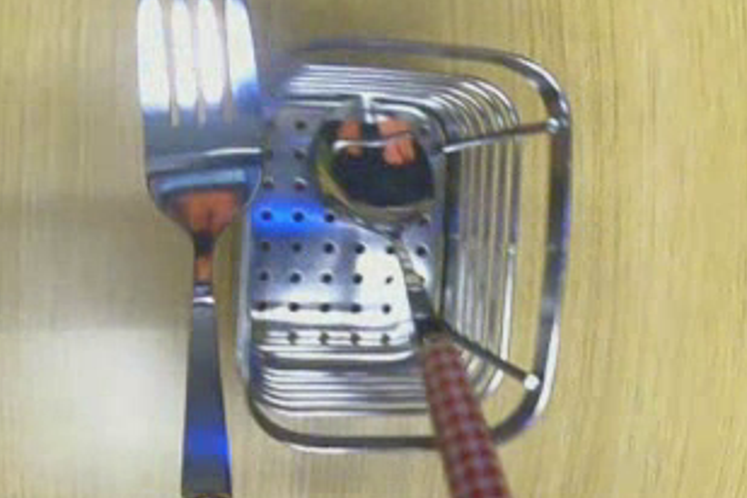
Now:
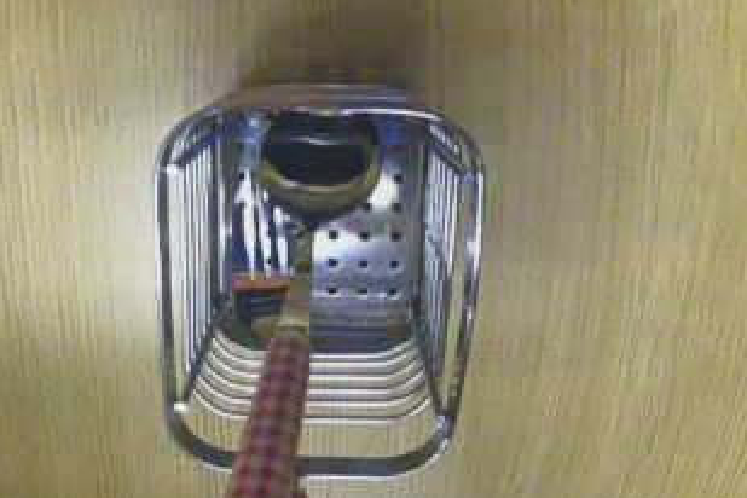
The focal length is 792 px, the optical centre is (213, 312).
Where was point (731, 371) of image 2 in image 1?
[725, 391]
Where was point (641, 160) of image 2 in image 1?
[636, 184]
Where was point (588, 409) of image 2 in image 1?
[596, 437]
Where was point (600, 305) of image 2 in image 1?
[605, 327]
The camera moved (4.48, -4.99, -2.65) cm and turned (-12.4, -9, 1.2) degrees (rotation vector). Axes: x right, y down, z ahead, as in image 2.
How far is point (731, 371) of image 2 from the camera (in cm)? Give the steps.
In image 1: (725, 391)
Lens distortion: too large to triangulate
Depth ≈ 26.6 cm
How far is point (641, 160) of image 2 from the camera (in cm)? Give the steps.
In image 1: (636, 184)
Lens distortion: too large to triangulate
Depth ≈ 24.3 cm
